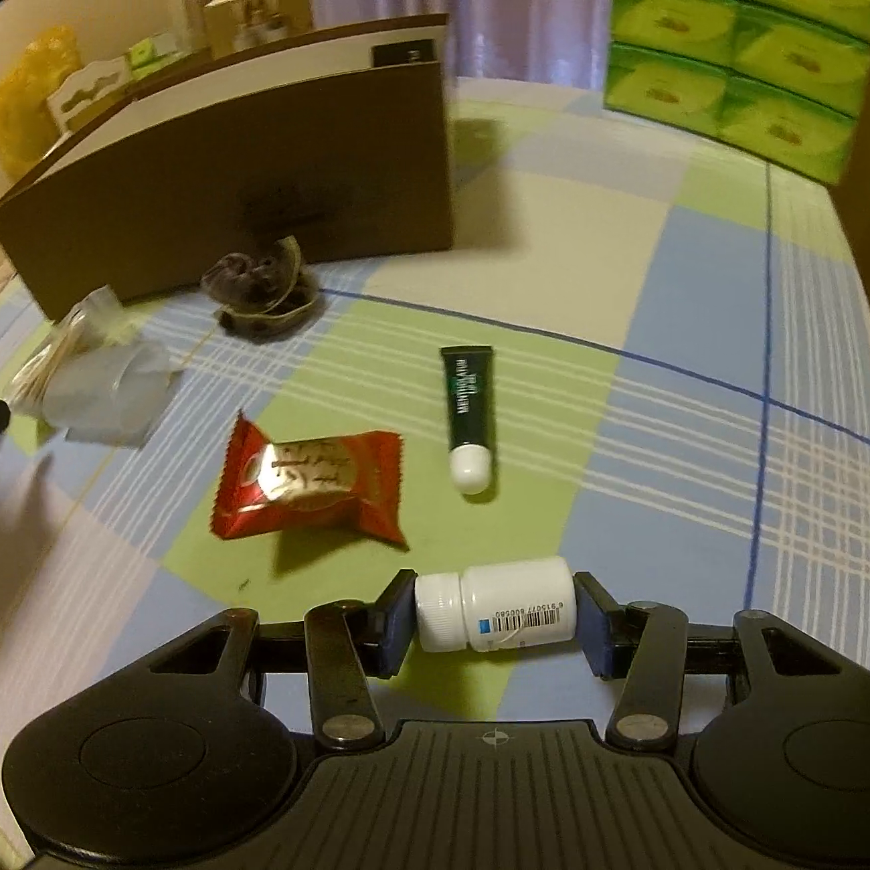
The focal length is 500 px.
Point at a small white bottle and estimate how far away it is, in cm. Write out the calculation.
Pixel: (508, 605)
Endpoints: (490, 565), (501, 648)
Size in pixels = √((501 − 490)² + (648 − 565)²) = 84 px
Actual size ≈ 2.3 cm
Distance = focal length × actual size ÷ size in pixels = 500 × 2.3 ÷ 84 = 13.7 cm
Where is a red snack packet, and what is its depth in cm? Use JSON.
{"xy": [319, 481], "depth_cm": 16.3}
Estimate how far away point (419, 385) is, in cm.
22.4
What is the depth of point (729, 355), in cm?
23.2
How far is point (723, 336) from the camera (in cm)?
23.9
